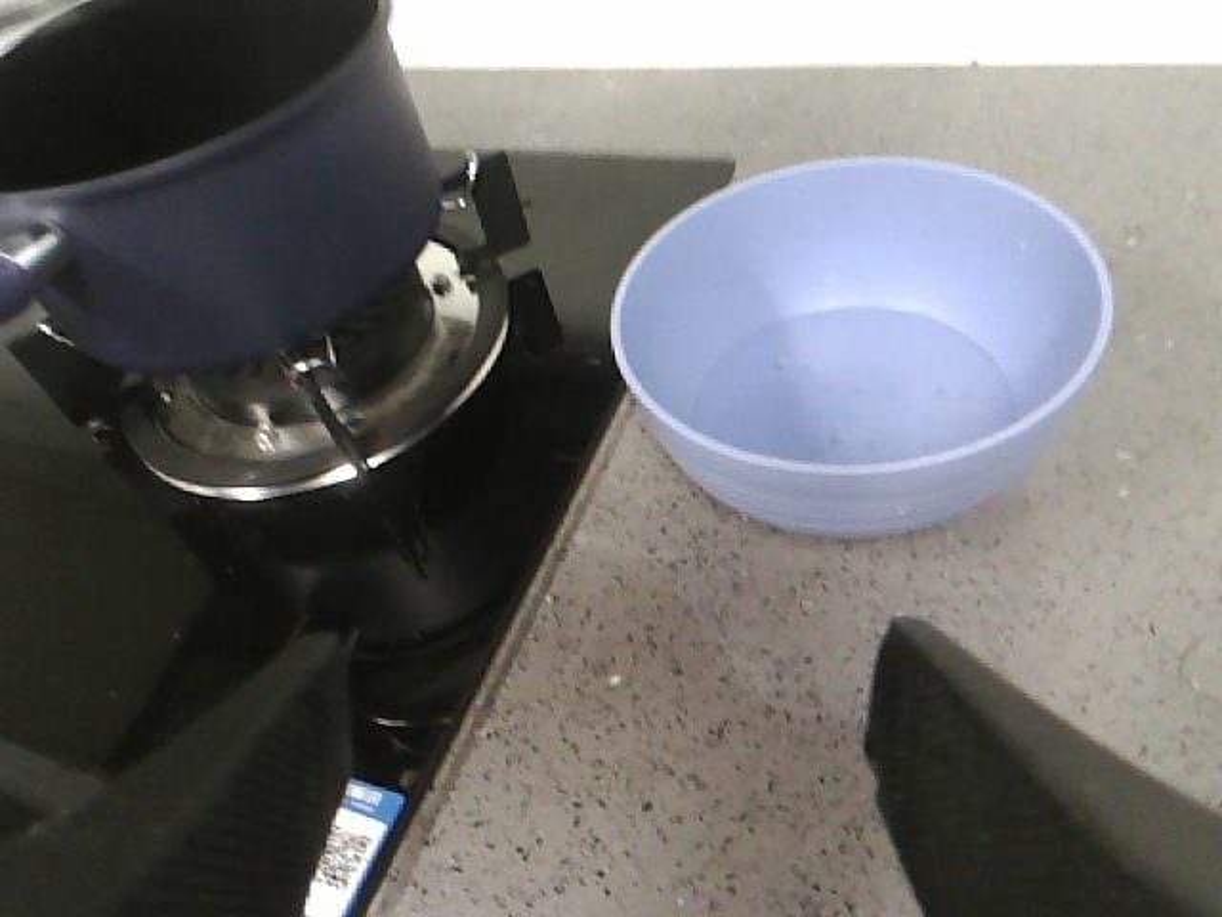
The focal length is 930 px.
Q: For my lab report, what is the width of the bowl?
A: 0.138 m
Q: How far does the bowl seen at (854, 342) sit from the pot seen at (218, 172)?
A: 0.230 m
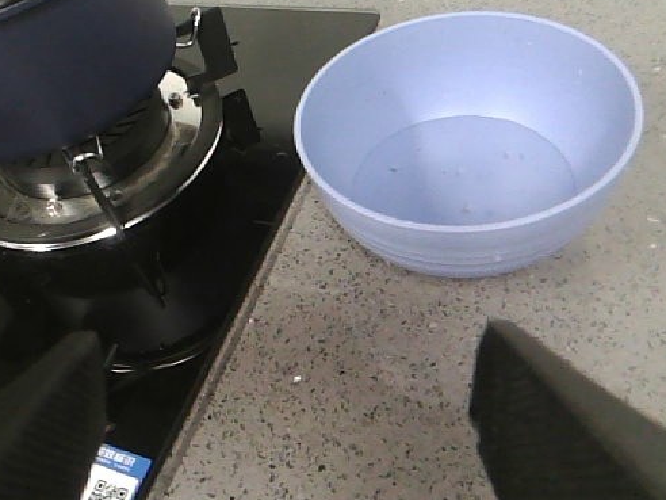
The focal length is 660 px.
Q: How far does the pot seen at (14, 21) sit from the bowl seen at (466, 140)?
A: 0.235 m
